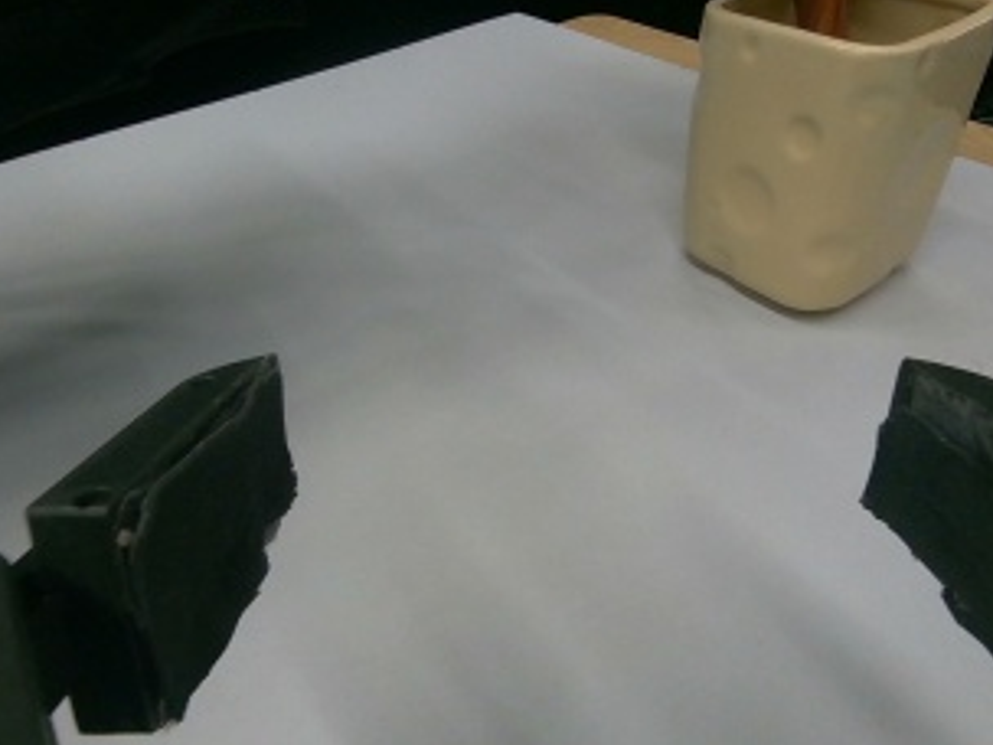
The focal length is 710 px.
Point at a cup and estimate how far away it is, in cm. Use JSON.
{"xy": [834, 145], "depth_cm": 24.1}
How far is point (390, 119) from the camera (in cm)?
48.0
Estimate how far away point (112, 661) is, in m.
0.065
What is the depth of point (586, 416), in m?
0.261
